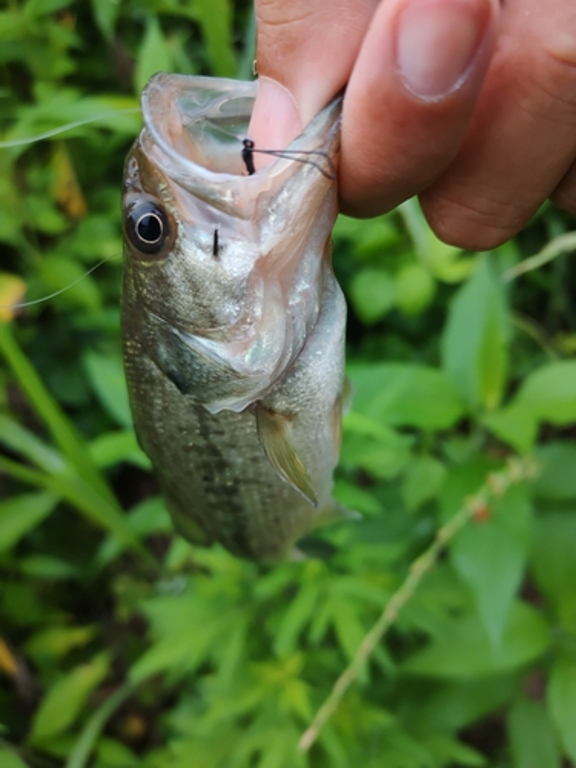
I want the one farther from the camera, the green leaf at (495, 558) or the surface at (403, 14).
the green leaf at (495, 558)
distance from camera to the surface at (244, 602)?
around 30.1 cm
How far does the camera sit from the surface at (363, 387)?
around 30.4 cm
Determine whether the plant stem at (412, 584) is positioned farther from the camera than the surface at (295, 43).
yes
